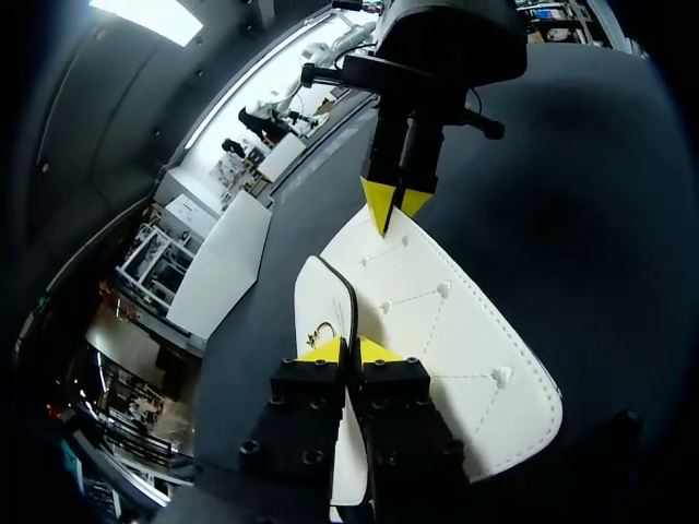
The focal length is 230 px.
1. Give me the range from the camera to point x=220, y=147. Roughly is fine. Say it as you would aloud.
Four hundred twenty-nine centimetres.
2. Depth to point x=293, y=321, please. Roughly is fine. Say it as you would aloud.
Thirty centimetres.
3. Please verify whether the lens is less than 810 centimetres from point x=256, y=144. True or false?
True.
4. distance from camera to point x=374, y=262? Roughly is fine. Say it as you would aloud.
Sixteen centimetres.
